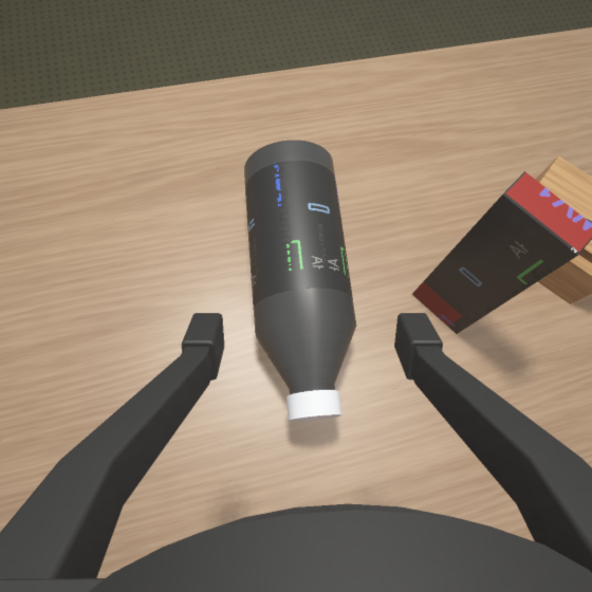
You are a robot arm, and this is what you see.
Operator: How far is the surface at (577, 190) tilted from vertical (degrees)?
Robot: 90
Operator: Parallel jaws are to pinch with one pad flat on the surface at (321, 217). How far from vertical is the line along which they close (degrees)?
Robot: 26
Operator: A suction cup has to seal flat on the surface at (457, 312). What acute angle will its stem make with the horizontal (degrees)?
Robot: 0
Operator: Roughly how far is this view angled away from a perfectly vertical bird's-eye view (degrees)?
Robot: 20
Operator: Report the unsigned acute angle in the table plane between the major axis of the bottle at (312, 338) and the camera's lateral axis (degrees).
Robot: 85
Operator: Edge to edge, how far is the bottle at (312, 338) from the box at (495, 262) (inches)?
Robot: 2
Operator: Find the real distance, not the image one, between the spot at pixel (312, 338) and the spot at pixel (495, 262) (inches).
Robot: 4
